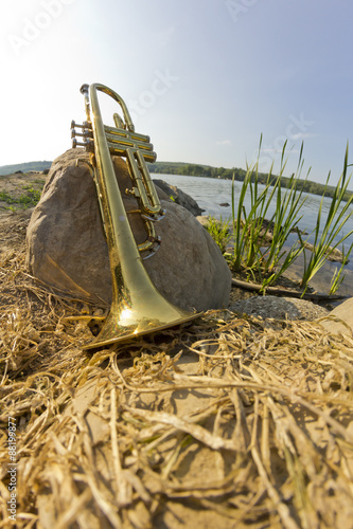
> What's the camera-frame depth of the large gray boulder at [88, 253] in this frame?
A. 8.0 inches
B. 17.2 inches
B. 17.2 inches
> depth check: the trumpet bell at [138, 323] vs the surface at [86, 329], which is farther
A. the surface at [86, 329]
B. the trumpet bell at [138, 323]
A. the surface at [86, 329]
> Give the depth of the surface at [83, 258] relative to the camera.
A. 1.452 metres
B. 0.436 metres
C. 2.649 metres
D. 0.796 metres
B. 0.436 metres
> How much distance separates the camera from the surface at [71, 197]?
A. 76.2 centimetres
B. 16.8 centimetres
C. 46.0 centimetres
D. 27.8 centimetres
C. 46.0 centimetres
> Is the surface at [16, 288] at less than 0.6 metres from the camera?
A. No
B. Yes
B. Yes
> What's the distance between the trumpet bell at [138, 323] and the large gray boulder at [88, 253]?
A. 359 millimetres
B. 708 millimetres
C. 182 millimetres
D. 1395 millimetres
C. 182 millimetres
